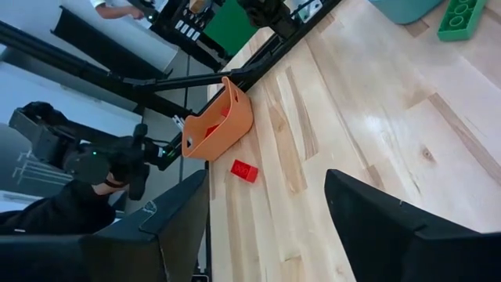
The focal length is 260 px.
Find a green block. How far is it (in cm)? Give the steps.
Location: (463, 12)
Opposite edges: (446, 13), (476, 25)
Size in the image = √((476 - 446)² + (25 - 13)²) = 32 px
Physical size ≈ 3.7 cm
Depth = focal length × physical size / size in the image = 260 × 3.7 / 32 = 30.1 cm
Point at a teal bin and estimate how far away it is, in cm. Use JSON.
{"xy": [404, 11], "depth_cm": 35.3}
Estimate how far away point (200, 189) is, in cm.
8.6
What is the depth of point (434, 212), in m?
0.277
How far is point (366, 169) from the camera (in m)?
0.353
